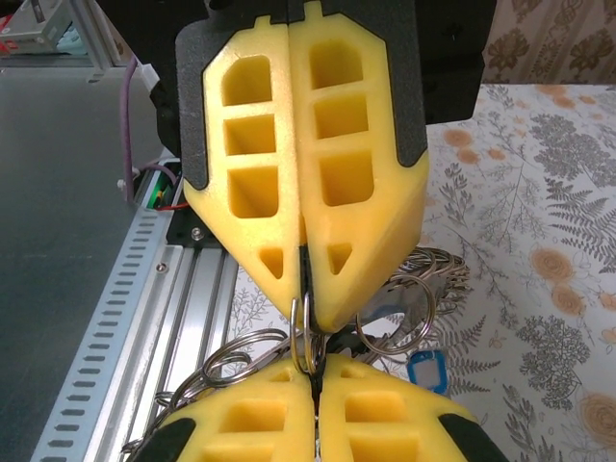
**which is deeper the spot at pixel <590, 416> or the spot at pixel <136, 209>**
The spot at pixel <136, 209>

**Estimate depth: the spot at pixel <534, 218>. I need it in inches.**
16.6 inches

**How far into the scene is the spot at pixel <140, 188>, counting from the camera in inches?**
18.3 inches

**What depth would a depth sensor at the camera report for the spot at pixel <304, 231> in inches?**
3.0 inches

